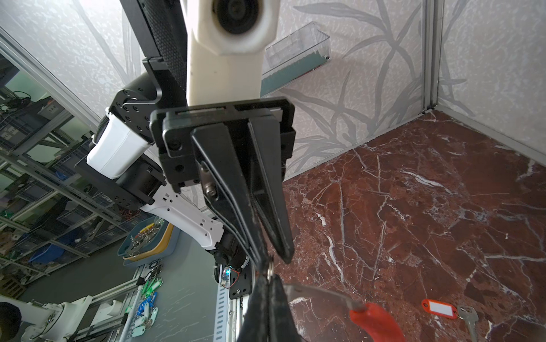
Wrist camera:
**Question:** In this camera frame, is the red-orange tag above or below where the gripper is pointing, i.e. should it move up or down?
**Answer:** Down.

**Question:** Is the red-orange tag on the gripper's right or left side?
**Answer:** Right.

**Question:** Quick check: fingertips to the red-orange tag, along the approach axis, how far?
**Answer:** Approximately 13.8 centimetres.

